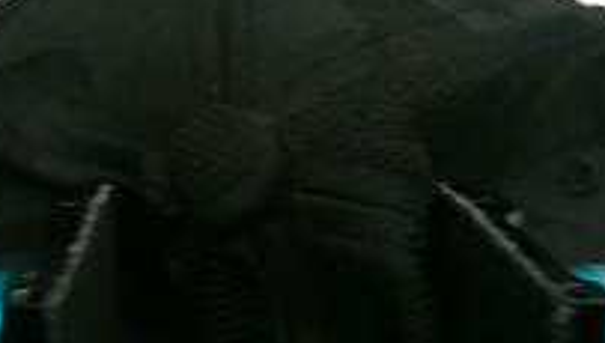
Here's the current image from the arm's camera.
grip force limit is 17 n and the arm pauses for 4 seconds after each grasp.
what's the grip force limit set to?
17 n
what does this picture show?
a dark, blurry close-up of black fabric, part of it knitted or ribbed, with gripper fingers at the lower left and right.
Estimate depth: the point at pixel (225, 162).
~93 mm
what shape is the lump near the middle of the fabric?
it looks roughly round, like a knot or bunched-up bit.
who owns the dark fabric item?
can't tell from the photo
What's the 3D distance the point at pixel (225, 162) to pixel (293, 222)?
~13 mm
Find the distance between pixel (359, 195) and the camera.
~96 mm
